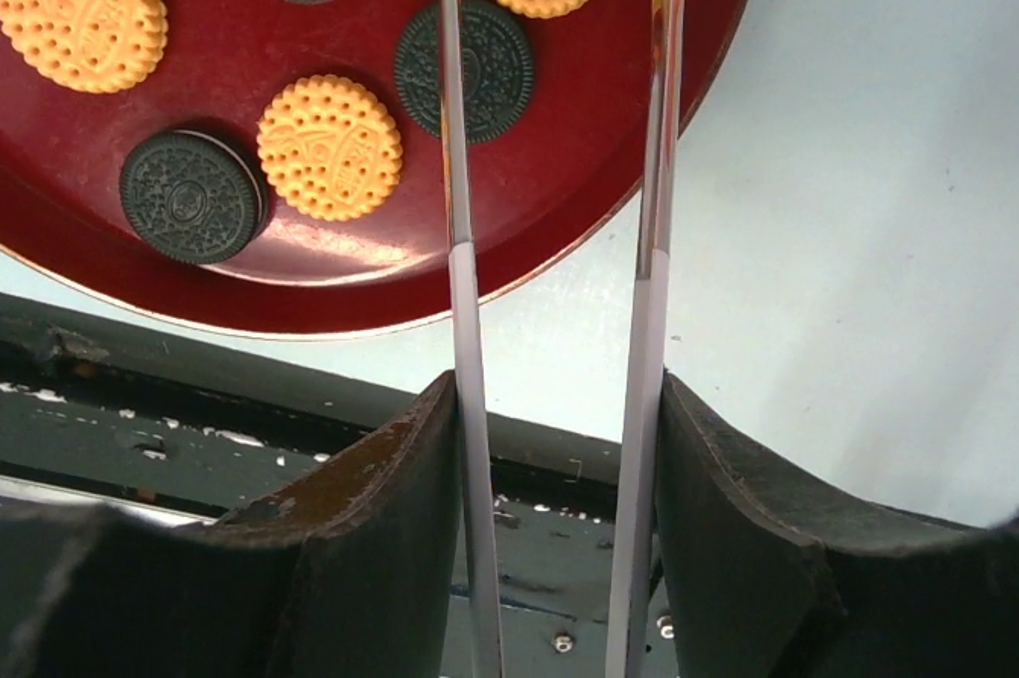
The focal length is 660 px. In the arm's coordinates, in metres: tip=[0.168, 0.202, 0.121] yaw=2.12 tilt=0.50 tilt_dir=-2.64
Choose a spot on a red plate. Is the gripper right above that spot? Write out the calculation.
Red plate: at (26, 142)
Spot straight below the gripper: (555, 270)
Error right in the picture ~ -0.182 m
Error up in the picture ~ 0.042 m
Picture right, in the arm's axes = (cos(yaw), sin(yaw)) = (cos(2.12), sin(2.12)) = (-0.522, 0.853)
Picture up, in the arm's axes = (-sin(yaw), cos(yaw)) = (-0.853, -0.522)
Move = error right * picture right + error up * picture up = -0.182 * (-0.522, 0.853) + 0.042 * (-0.853, -0.522) = (0.059, -0.177) m
Target = tip + move = (0.168, 0.202) + (0.059, -0.177) = (0.227, 0.025) m
Length of the move = sqrt(0.059**2 + (-0.177)**2) = 0.187 m
Lined up (within 0.02 m)? 0.187 >= 0.02, so no
